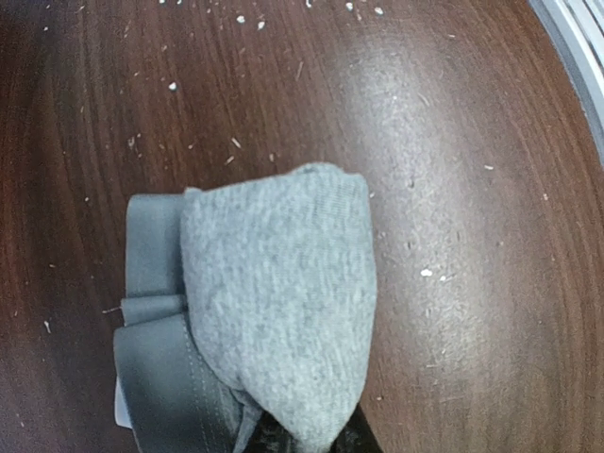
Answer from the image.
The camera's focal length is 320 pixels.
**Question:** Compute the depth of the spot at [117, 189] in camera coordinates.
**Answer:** The camera is 10.8 cm from the spot at [117, 189].

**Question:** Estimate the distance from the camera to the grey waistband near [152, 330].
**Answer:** 8.1 cm, roughly.

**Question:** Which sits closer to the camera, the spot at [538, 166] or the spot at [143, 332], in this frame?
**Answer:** The spot at [143, 332], it seems.

